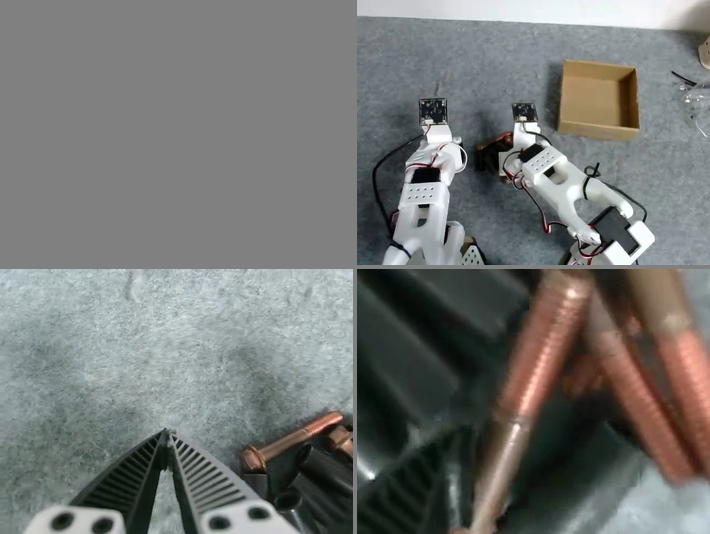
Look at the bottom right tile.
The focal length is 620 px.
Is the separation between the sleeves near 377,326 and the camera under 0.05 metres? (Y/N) N
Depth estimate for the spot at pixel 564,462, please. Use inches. approximately 5.3 inches
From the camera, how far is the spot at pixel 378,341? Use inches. approximately 5.0 inches
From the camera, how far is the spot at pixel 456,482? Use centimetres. approximately 11.4 centimetres
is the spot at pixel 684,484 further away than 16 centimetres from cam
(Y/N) N
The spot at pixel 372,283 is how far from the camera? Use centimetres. approximately 12.5 centimetres
